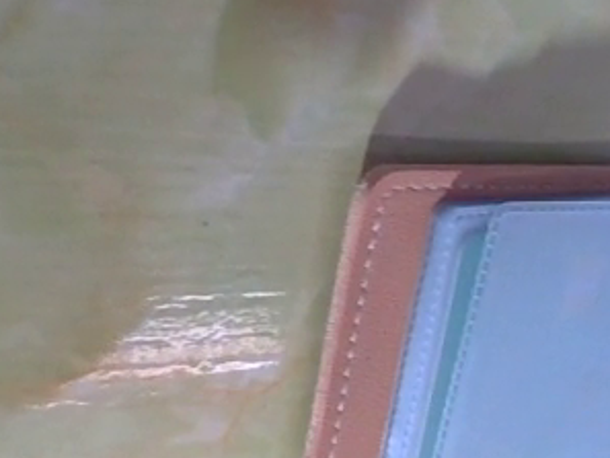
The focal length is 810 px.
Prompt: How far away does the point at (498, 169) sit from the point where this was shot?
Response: 5.0 inches.

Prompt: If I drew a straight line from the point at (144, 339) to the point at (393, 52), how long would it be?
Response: 2.1 inches.

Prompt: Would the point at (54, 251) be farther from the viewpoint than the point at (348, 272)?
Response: No.

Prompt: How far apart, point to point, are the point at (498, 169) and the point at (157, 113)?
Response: 2.2 inches.

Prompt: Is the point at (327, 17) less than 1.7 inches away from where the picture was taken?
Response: No.

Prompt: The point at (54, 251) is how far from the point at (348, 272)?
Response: 1.7 inches.

